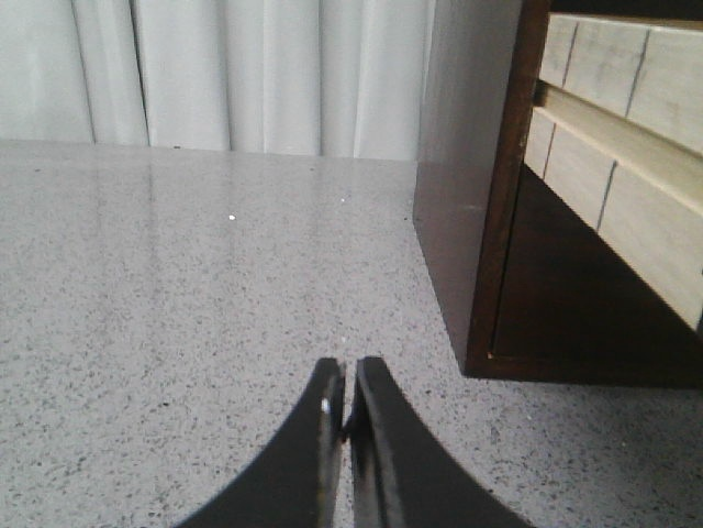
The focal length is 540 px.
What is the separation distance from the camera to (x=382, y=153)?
739 millimetres

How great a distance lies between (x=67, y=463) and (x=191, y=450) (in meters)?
0.048

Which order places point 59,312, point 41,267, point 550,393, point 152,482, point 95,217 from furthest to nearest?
point 95,217 → point 41,267 → point 59,312 → point 550,393 → point 152,482

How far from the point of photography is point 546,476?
0.743 feet

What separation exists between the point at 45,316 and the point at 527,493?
27.6 centimetres

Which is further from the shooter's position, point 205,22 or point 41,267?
point 205,22

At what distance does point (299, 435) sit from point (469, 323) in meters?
0.206

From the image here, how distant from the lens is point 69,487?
208 mm

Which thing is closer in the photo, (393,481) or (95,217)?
(393,481)

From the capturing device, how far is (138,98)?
70.2cm

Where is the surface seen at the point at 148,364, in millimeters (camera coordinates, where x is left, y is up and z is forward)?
(105, -63, 283)

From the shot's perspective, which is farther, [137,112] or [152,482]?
[137,112]

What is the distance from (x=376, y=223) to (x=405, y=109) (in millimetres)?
268

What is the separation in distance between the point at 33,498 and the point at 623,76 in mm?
248

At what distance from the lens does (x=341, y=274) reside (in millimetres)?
395

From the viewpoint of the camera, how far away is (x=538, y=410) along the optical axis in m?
0.265

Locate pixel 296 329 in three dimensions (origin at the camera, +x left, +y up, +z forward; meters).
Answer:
(0.033, -0.052, 0.321)

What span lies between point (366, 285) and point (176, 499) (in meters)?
0.203

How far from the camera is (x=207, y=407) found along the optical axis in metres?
0.254

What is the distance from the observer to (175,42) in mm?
668

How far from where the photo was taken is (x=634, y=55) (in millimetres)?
156

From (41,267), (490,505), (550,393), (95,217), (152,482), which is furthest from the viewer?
(95,217)

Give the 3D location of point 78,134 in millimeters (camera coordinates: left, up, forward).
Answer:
(361, 141, 721)
